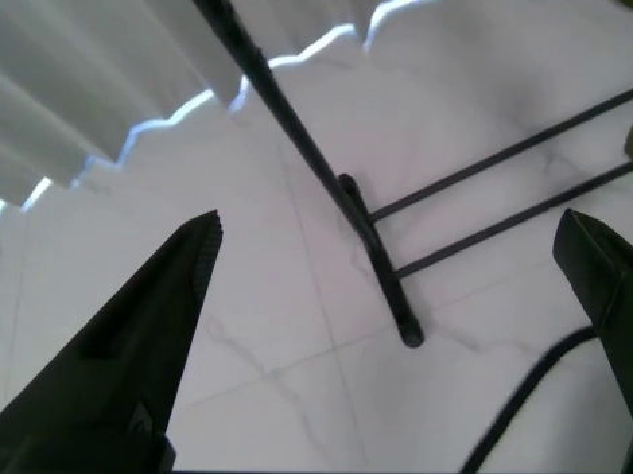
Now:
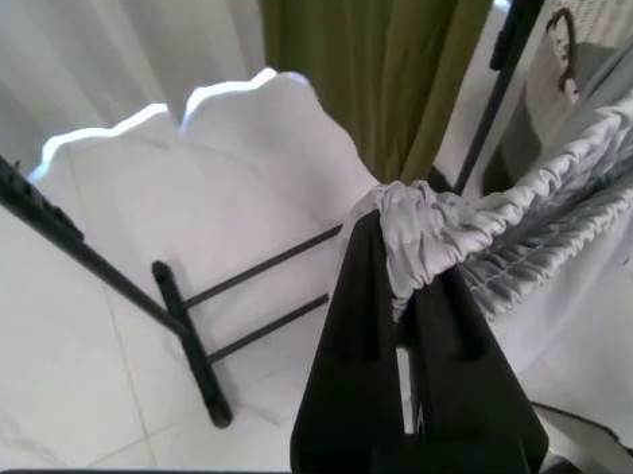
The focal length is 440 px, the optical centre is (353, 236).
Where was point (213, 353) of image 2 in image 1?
[401, 268]
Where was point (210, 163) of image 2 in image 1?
[395, 78]
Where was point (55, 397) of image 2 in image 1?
[253, 303]
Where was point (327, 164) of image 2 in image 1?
[531, 65]
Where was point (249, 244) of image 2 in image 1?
[440, 157]
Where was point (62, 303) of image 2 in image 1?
[257, 218]
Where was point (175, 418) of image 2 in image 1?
[363, 332]
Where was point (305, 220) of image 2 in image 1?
[504, 129]
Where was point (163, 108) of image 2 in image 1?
[348, 28]
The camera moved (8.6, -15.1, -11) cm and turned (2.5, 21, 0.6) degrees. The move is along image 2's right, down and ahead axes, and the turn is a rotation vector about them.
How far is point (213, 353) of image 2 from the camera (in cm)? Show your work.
Match in image 1: (401, 268)
Lens distortion: small
With the camera's turn undone = (401, 268) rotated by (-2.5, -21, -0.6) degrees = (237, 289)
Shift in y = 289 - 353 = -64 px
Pixels from centre = 289 - 236 = 53 px
Depth = (focal length * move down - pixels from centre * move ahead) / shift = (440 * (-15.1) - 53 * (-11)) / (-64) = (-6644 - (-583)) / (-64) = -6061 / (-64) = 94.7 cm
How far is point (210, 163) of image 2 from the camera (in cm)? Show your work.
Match in image 1: (395, 78)
Lens distortion: small
With the camera's turn undone = (395, 78) rotated by (-2.5, -21, -0.6) degrees = (230, 95)
Shift in y = 95 - 163 = -68 px
Pixels from centre = 95 - 236 = -141 px
Depth = (focal length * move down - pixels from centre * move ahead) / shift = (440 * (-15.1) - (-141) * (-11)) / (-68) = (-6644 - 1551) / (-68) = -8195 / (-68) = 120.5 cm
